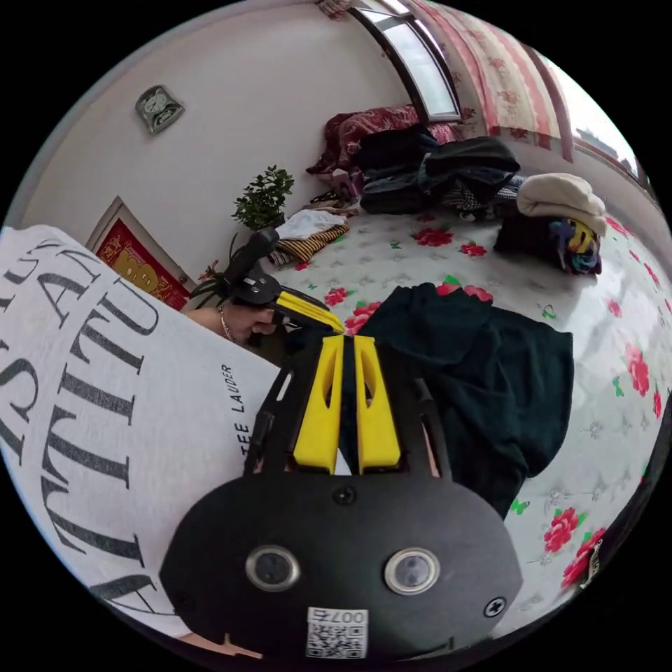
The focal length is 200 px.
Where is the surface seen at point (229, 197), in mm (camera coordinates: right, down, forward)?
(-865, -1168, 1179)

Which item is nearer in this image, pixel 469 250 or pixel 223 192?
pixel 469 250

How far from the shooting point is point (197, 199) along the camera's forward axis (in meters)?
1.07

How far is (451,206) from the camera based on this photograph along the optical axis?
0.62 m

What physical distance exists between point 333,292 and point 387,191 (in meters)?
0.65

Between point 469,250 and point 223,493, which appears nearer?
point 223,493

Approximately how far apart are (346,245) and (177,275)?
69.75 inches

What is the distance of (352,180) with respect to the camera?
1.09 meters

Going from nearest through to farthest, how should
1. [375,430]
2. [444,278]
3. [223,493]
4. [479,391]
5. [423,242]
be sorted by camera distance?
1. [223,493]
2. [375,430]
3. [479,391]
4. [444,278]
5. [423,242]

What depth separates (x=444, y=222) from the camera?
628 mm

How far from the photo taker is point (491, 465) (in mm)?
188

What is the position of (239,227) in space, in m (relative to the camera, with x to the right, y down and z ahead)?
(-0.794, -0.929, 1.306)

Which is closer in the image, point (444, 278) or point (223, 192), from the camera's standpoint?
point (444, 278)

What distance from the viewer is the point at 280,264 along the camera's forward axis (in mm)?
929

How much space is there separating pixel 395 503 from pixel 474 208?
34.14 inches

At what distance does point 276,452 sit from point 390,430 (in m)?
0.04

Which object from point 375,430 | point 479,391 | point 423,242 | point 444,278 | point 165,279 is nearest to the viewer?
point 375,430

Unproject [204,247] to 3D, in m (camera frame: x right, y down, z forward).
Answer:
(-1.122, -0.800, 1.312)

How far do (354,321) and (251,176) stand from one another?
5.270 feet

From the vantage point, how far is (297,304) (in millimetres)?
291

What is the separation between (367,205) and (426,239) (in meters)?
0.49

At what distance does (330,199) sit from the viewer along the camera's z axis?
1.19 meters

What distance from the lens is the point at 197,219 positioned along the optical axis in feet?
3.84
